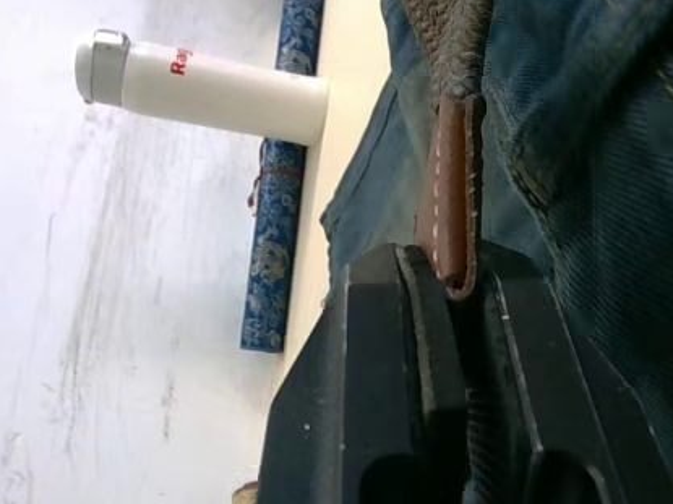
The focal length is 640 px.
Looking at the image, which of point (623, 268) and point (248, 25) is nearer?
point (623, 268)

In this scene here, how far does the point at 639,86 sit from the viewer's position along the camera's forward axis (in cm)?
10.3

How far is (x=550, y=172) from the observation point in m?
0.126

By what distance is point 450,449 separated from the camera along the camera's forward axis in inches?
2.50

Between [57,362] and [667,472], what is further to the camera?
[57,362]

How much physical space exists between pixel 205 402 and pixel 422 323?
0.593 metres

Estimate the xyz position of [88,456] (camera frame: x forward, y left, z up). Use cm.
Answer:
(58.7, 22.3, -18.4)

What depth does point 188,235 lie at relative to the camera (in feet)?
2.327

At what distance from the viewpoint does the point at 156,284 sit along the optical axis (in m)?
0.677

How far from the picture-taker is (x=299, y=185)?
0.648 m

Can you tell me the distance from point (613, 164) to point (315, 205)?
46.4cm

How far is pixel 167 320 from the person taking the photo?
2.172ft

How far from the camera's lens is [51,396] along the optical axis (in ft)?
1.989

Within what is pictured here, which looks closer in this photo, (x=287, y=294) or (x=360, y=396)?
(x=360, y=396)

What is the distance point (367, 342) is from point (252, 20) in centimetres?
87.2

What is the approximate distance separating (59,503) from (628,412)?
0.604 meters

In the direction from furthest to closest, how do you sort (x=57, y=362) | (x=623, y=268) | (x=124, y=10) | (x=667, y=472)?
(x=124, y=10), (x=57, y=362), (x=623, y=268), (x=667, y=472)

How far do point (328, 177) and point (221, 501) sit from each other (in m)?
0.312

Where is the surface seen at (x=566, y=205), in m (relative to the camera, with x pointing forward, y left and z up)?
(0.123, -0.045, 0.009)

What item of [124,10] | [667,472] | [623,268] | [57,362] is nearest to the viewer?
[667,472]

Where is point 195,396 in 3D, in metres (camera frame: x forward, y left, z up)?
(0.631, 0.137, -0.140)

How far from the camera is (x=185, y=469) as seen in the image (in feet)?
1.960
